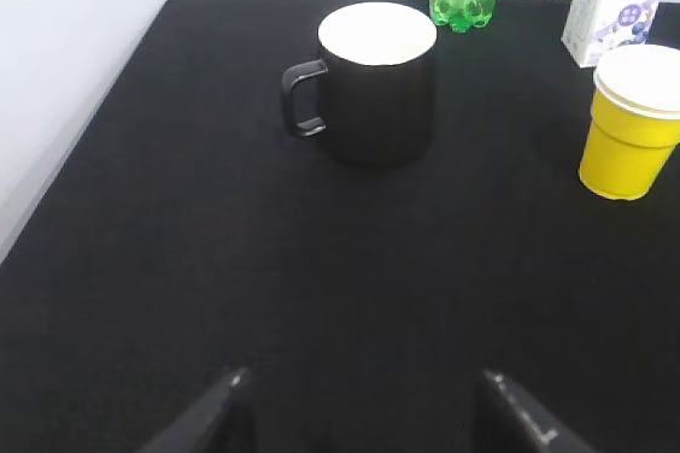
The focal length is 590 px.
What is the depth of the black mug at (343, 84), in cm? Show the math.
True size ≈ 10.5 cm
Edges: (281, 82), (433, 87)
Apparent size = sqrt((433 - 281)^2 + (87 - 82)^2) = 152 px
Distance from the camera = focal length * true size / apparent size = 590 * 10.5 / 152 = 40.8 cm
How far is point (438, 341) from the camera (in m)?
0.34
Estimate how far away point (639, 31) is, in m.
0.51
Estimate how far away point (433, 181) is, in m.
0.43
